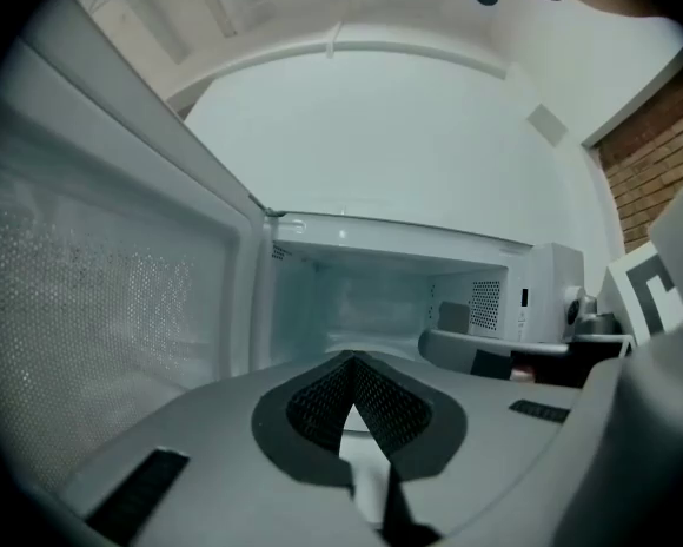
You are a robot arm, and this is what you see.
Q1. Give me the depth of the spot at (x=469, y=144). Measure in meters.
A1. 0.525

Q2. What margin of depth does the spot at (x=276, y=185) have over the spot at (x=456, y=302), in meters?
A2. 0.325

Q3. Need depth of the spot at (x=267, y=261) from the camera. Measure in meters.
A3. 0.187

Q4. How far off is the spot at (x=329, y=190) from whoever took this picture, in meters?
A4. 0.572

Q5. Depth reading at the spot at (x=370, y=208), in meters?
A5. 0.548

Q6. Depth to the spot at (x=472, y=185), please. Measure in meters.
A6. 0.511

